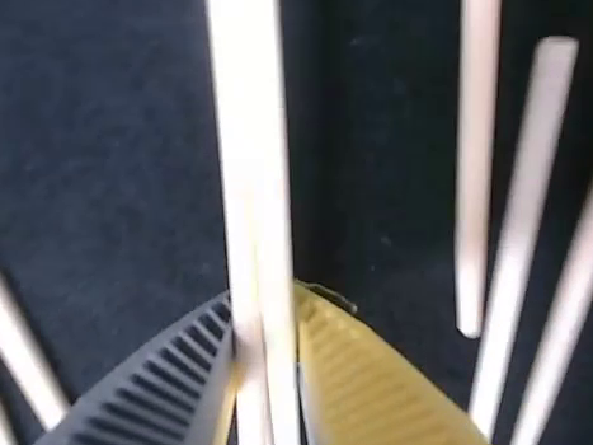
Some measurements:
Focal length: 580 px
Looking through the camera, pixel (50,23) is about 4 inches away.
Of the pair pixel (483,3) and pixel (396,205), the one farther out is pixel (396,205).
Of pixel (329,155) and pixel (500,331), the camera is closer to pixel (329,155).
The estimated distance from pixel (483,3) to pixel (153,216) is 3 inches.
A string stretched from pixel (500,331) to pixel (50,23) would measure 5 inches.
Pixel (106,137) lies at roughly 4 inches from the camera.
